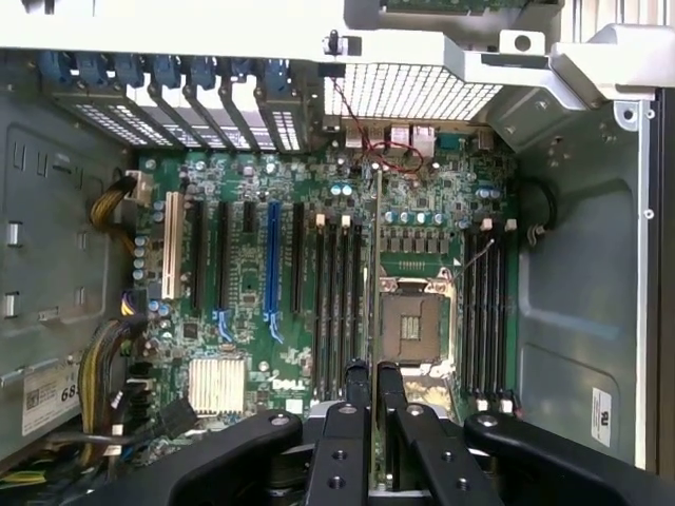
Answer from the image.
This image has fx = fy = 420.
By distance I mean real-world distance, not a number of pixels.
Any idea how far point (584,350) is from point (555,31)? It comes to 11.6 in.
Using depth, how far is the processor socket at (413,322) from point (374,20)? Around 10.4 in, point to point.
Range to the processor socket at (413,322)? Estimated at 13.7 in.
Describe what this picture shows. A black gripper reaches into an open metal computer case, holding a thin upright board over a green motherboard with slots, cables and a processor socket.
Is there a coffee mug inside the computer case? No, there is no coffee mug in the case.
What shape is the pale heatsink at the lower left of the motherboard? Roughly square
